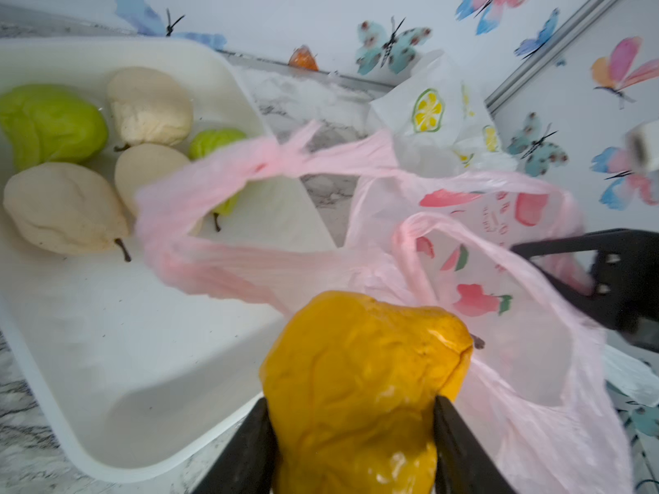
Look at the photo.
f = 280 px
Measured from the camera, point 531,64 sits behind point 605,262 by 45.2 centimetres.
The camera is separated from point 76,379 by 24.5 centimetres.
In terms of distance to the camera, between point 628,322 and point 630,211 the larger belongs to point 630,211.
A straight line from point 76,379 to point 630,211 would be 87.7 centimetres long.
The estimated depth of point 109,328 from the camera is 26.2 centimetres.
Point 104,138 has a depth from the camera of 28.3 centimetres.
